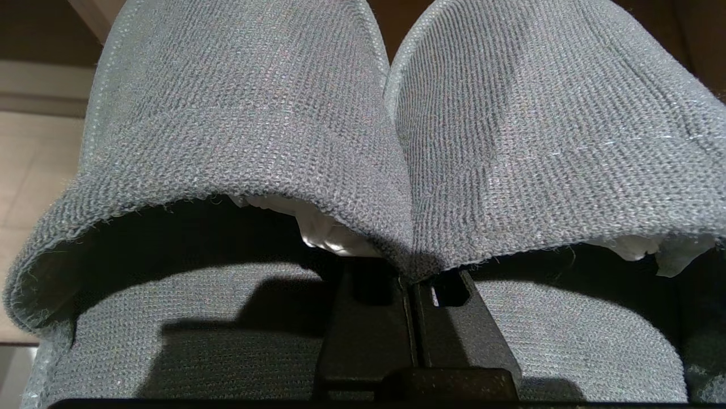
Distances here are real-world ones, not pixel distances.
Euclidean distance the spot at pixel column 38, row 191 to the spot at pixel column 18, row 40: 0.303 m
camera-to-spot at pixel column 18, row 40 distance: 0.729 m
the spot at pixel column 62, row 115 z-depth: 0.770 m
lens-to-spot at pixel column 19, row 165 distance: 0.730 m
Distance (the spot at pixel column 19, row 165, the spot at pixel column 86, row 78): 0.226 m
